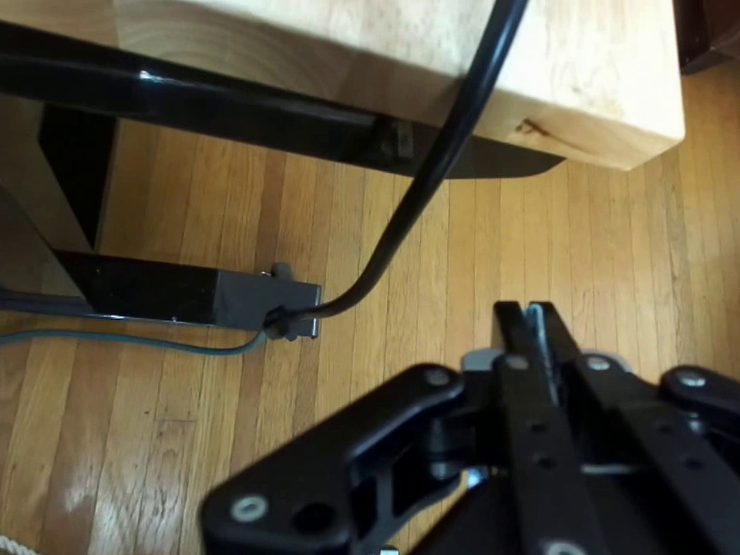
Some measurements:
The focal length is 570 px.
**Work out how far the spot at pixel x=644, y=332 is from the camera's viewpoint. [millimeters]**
Looks like 1051 millimeters.

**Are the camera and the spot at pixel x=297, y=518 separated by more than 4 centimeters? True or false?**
True.

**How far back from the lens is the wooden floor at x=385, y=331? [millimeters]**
Roughly 895 millimeters from the viewpoint.

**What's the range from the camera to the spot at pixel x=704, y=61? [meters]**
I'd say 1.187 meters.

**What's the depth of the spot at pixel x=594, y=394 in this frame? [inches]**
Close to 4.6 inches.

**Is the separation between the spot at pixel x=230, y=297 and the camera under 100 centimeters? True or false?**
True.

